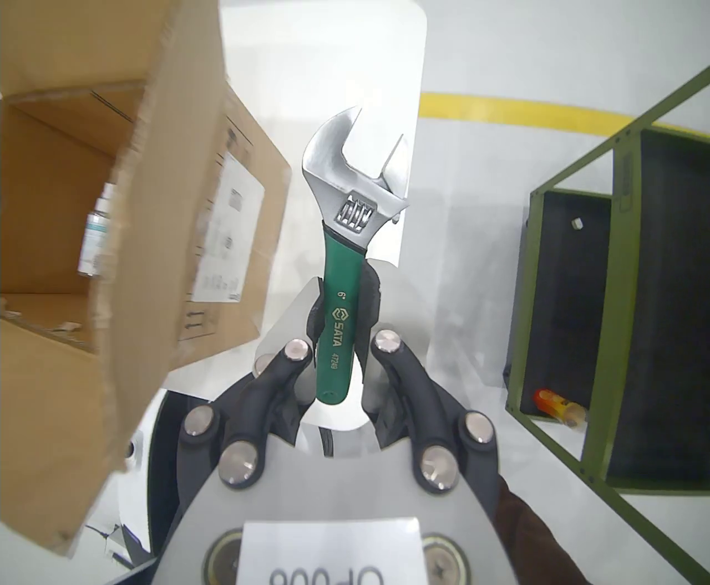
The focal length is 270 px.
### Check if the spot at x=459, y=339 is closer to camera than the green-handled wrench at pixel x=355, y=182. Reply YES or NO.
NO

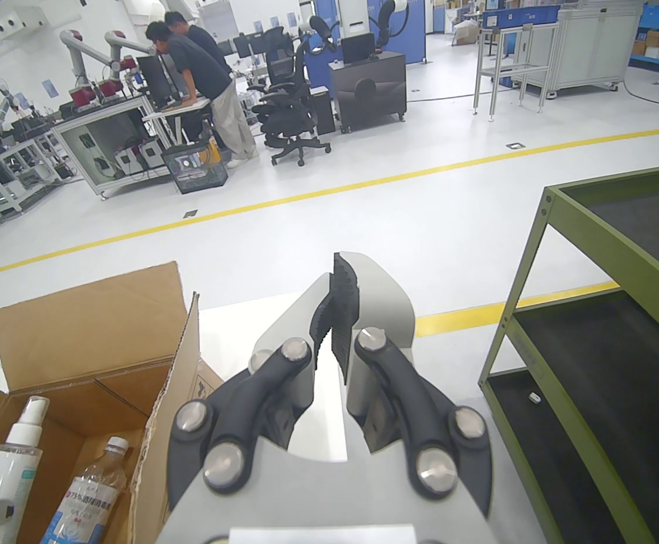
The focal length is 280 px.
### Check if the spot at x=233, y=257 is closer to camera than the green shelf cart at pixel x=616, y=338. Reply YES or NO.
NO

